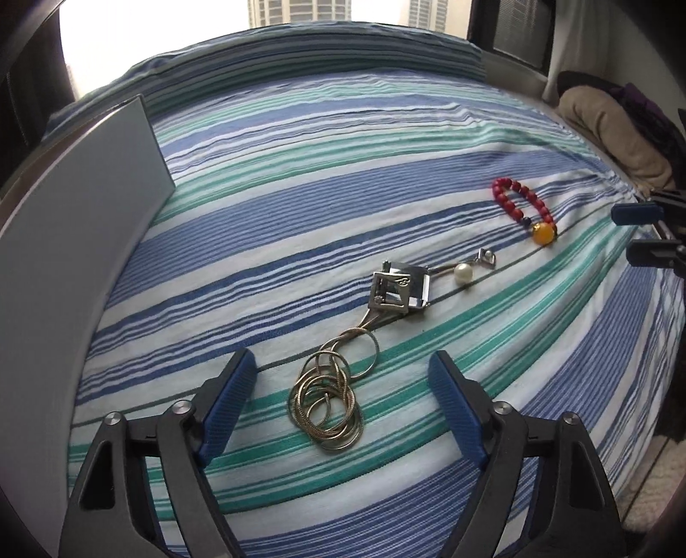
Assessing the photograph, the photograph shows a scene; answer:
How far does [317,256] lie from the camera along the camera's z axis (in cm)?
15.2

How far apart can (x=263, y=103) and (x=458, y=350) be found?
396 mm

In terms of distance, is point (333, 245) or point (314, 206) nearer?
point (333, 245)

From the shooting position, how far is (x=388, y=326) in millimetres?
128

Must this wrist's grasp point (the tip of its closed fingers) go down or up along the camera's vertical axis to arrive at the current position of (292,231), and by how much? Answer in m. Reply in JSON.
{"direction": "up", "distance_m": 0.067}

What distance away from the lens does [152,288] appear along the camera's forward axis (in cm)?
13.8

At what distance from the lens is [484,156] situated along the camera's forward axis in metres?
0.23

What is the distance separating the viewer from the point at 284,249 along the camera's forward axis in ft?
0.51

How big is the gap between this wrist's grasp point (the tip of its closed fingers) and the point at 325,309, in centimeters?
2.3

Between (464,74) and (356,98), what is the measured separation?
0.49 metres

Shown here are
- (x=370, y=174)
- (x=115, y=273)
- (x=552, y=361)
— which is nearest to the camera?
(x=552, y=361)

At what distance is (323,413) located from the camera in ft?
0.34

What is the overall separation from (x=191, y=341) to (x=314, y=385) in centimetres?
7.0

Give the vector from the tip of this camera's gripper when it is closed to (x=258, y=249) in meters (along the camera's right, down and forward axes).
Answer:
(-0.050, -0.055, 0.024)

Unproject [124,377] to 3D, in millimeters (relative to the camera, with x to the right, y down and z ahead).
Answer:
(-122, 53, 105)

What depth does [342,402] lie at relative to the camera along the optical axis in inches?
4.22

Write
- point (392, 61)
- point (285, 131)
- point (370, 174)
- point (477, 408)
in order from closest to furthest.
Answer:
point (477, 408) < point (370, 174) < point (285, 131) < point (392, 61)

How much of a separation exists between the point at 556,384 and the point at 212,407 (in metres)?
0.17

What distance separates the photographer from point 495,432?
6.6cm

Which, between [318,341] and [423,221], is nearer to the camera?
[318,341]

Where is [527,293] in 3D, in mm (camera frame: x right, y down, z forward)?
(119, 6, 138)

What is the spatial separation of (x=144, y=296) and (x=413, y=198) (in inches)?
7.81

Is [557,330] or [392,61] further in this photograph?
[392,61]

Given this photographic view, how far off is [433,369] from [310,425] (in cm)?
5.8

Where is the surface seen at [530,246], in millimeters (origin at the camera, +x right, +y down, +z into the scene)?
(143, -28, 161)

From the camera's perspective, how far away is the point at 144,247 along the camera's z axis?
15.8 centimetres

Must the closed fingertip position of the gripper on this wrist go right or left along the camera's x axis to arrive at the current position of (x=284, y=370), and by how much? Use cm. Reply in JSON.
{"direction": "left", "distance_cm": 2.5}
